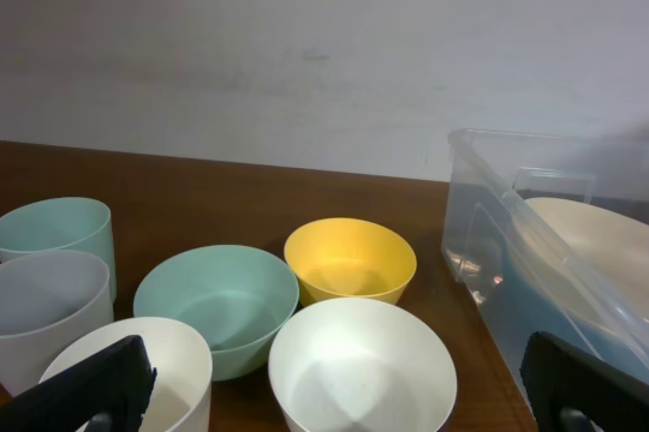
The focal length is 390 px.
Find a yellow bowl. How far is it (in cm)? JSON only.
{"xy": [349, 258], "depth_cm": 40.9}
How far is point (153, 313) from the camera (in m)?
0.294
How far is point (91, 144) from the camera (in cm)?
61.1
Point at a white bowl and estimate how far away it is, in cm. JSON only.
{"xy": [359, 361], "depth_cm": 29.5}
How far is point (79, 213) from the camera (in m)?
0.314
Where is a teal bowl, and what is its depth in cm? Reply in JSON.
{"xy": [224, 288], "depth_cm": 34.8}
